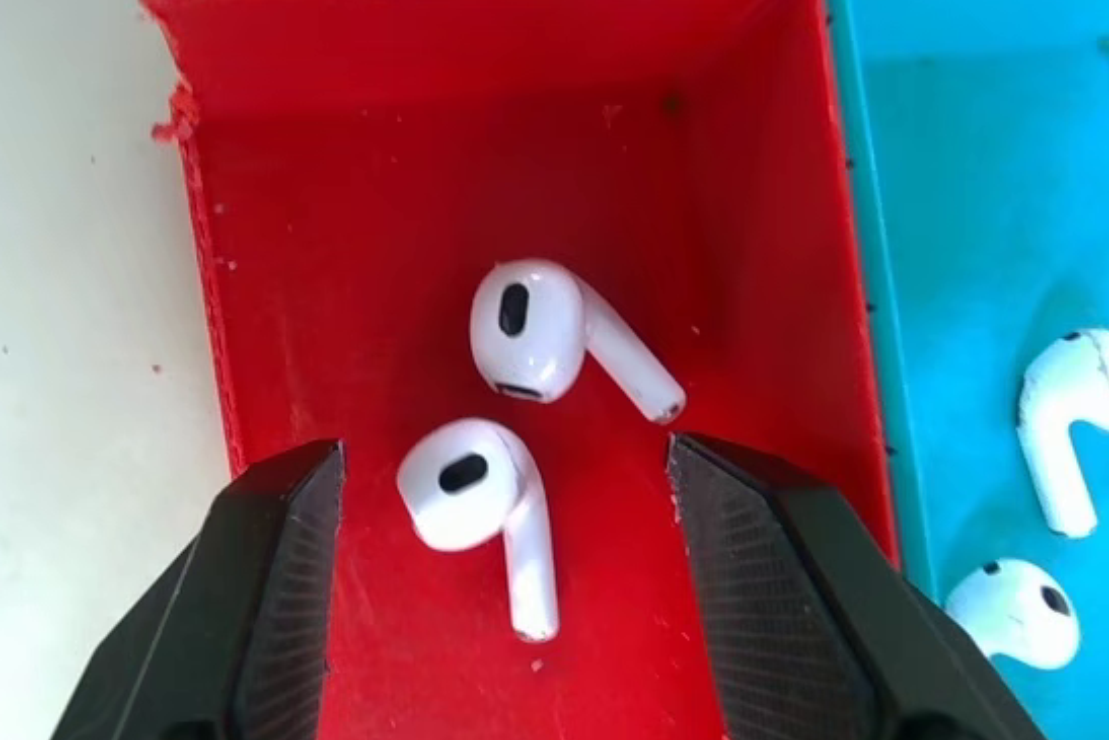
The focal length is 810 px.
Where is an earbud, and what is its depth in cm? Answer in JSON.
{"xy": [469, 479], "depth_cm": 10.8}
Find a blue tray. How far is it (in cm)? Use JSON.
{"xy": [1041, 260], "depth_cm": 13.5}
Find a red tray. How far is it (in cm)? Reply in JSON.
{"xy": [623, 118], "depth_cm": 12.3}
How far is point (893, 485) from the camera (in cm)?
8.3
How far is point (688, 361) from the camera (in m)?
0.12
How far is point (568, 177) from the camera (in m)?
0.12
